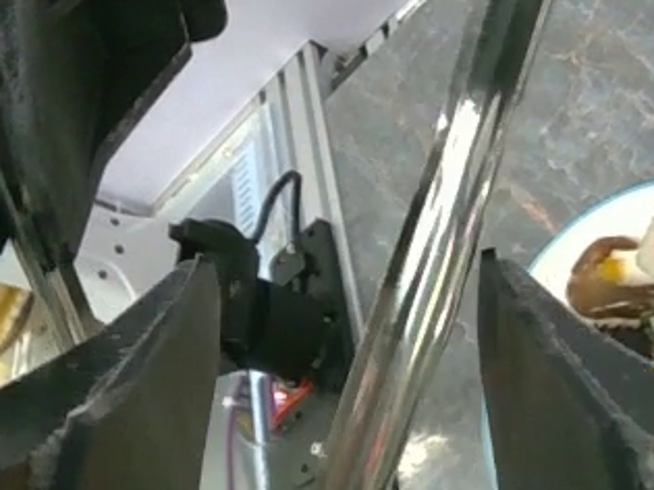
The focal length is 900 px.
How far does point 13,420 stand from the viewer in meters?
0.084

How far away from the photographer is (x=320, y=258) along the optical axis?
27.04 inches

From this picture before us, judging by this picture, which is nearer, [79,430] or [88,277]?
[79,430]

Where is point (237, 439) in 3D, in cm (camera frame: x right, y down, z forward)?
(-6.7, 14.6, 70.1)

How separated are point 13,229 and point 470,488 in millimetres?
440

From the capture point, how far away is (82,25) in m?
0.158

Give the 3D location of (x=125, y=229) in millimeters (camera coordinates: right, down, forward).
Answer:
(-125, -11, 565)

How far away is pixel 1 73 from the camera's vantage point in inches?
4.57

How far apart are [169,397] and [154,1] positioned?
8.8 cm

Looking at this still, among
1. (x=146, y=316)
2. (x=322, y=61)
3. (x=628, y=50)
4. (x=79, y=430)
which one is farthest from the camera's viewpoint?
(x=322, y=61)

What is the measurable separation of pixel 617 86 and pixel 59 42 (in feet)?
1.473

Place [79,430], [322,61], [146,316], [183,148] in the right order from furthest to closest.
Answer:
[183,148] → [322,61] → [146,316] → [79,430]

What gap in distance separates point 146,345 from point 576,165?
0.463 meters

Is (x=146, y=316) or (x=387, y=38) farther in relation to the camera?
(x=387, y=38)

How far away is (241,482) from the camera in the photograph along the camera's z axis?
679mm

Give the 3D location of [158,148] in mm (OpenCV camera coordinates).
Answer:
(-172, -101, 926)

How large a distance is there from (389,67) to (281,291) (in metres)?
0.217

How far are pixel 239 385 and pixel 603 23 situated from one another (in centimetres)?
38.5

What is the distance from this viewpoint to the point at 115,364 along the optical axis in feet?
0.329

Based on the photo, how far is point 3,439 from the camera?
78 mm

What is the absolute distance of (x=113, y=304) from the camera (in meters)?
0.542

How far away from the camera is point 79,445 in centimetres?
8.4

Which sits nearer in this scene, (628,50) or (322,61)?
(628,50)
